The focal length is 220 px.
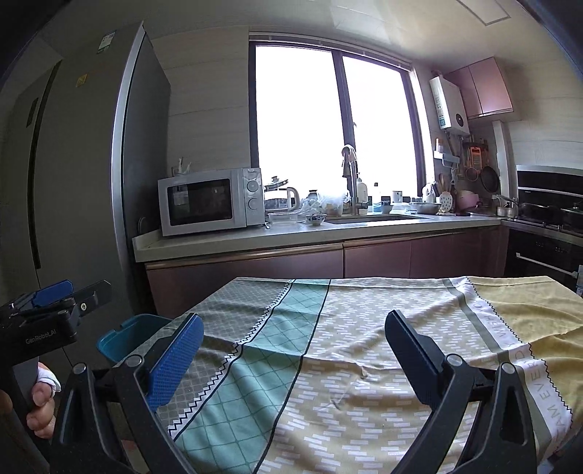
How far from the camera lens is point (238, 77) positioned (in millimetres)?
1063

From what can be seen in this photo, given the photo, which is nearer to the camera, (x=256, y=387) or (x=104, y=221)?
(x=256, y=387)

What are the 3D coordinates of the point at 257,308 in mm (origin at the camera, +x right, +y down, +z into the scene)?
(-65, 103, 403)

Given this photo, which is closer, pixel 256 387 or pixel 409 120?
pixel 256 387

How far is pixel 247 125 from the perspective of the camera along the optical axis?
1159 mm

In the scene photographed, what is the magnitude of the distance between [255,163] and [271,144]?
0.180 meters

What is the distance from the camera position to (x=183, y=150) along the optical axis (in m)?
1.087

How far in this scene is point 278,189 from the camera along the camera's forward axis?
119.7 cm

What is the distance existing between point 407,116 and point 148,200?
2032 mm

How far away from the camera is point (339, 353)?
0.865 ft

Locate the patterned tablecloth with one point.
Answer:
(364,328)

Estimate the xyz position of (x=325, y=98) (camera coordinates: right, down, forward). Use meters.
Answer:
(0.239, -1.117, 1.332)

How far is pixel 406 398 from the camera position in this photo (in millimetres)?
173

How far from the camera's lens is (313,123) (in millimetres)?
1355

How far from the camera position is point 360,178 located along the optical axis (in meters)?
1.352

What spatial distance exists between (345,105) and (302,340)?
5.404ft

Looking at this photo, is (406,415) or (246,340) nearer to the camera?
(406,415)

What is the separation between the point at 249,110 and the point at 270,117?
187 mm
